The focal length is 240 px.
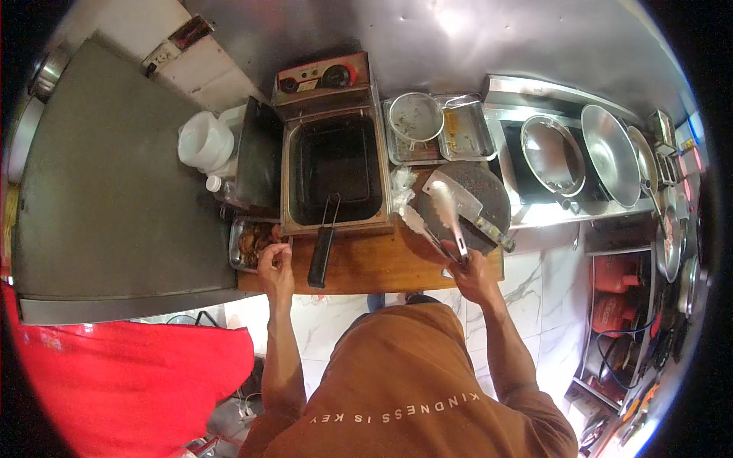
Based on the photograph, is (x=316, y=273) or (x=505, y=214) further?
(x=505, y=214)

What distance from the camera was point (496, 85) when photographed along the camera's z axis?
53.8 cm

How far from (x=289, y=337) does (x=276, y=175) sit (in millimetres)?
464

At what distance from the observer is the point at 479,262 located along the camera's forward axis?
37.4 cm

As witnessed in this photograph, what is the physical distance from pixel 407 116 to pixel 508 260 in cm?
115.9

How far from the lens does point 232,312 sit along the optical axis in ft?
5.10

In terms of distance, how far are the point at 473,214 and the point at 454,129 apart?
12.27 inches

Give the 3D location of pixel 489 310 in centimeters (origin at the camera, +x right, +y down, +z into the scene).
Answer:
(23.4, 14.9, 34.7)

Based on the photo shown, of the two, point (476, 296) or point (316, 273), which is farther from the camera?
point (316, 273)

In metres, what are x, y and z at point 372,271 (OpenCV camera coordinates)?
(0.048, 0.136, 0.692)

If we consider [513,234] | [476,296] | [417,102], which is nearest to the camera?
[476,296]

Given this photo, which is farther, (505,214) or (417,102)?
(417,102)

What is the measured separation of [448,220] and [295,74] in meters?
0.53

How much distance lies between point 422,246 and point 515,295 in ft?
3.64

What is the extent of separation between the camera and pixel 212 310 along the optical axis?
1545 mm

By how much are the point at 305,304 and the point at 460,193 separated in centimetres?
118.9

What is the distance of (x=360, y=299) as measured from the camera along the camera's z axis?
4.807ft

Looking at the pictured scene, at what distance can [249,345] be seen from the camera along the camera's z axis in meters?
0.85

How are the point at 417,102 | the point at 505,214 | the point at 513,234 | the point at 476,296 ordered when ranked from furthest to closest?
1. the point at 513,234
2. the point at 417,102
3. the point at 505,214
4. the point at 476,296

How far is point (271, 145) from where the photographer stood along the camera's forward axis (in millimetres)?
649

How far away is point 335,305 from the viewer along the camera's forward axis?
1417 millimetres

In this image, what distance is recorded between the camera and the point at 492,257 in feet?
2.03

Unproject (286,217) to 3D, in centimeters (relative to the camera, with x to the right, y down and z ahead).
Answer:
(-17.9, -2.3, 58.9)
